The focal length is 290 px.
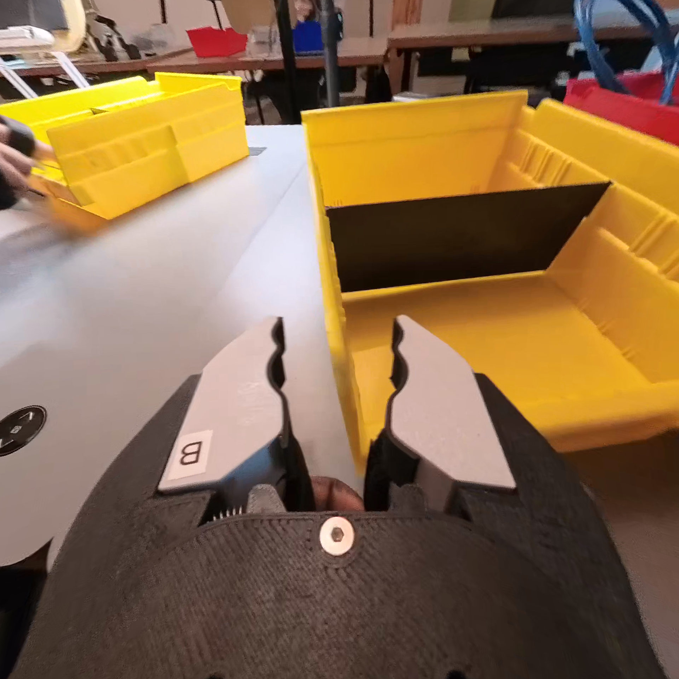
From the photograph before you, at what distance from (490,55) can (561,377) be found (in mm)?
1884

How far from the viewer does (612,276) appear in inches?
7.75

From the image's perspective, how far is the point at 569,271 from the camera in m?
0.230

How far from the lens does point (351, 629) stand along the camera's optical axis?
0.130ft

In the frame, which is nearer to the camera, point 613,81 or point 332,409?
point 332,409

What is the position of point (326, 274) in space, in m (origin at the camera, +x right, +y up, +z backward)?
(-0.006, 0.029, -0.125)

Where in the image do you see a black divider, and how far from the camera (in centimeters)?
(452, 238), 21.4 centimeters

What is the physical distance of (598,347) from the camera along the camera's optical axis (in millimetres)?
200

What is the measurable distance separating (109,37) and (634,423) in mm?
3042

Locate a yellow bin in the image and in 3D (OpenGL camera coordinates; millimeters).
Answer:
(415,147), at (75, 190, -282)

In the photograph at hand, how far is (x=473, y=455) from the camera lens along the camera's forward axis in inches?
2.62

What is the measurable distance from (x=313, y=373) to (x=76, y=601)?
16.2 cm

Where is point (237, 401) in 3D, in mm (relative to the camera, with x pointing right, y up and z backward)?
(-29, -18, -81)

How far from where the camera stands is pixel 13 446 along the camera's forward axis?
0.182 meters

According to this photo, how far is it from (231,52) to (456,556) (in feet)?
7.275

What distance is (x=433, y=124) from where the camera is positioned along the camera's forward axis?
270 mm

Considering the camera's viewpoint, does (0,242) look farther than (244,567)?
Yes

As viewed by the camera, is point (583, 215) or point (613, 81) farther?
point (613, 81)

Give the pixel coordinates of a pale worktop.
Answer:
[154,301]

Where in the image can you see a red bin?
[632, 106]

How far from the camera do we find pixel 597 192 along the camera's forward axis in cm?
19.5
